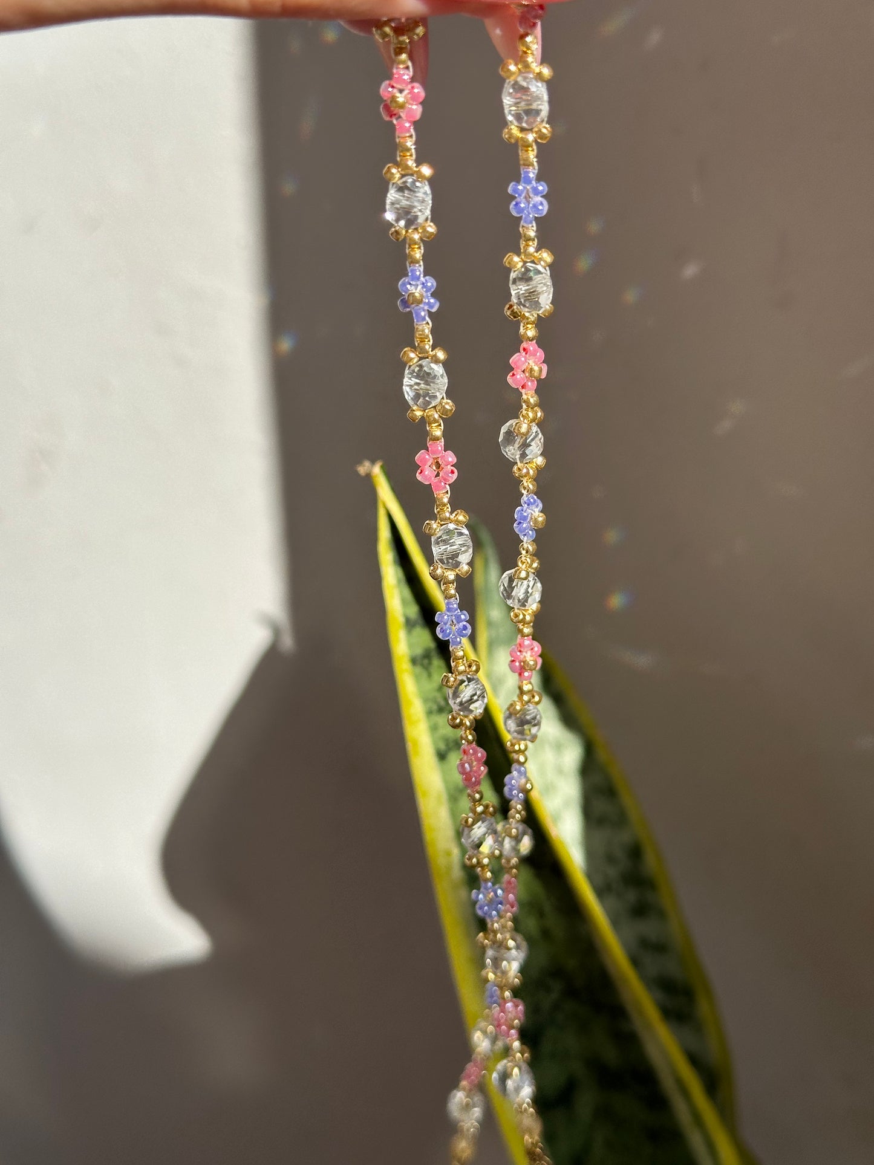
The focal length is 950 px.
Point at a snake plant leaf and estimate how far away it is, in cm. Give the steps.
Position in the image: (606, 839)
Opposite edges: (471, 526), (732, 1123)
Apparent span = √((732 − 471)² + (1123 − 526)²) = 652 px
True span ≈ 13.4 cm
Depth = focal length × true span ÷ apparent span = 950 × 13.4 ÷ 652 = 19.5 cm
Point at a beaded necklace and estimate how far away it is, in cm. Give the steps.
Position in the image: (456, 551)
Opposite edges: (415, 21), (538, 1163)
Apparent span = √((538 − 415)² + (1163 − 21)²) = 1149 px
True span ≈ 18.9 cm
Depth = focal length × true span ÷ apparent span = 950 × 18.9 ÷ 1149 = 15.6 cm
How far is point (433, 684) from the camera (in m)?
0.169
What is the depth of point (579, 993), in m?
0.163
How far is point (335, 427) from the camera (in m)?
0.231
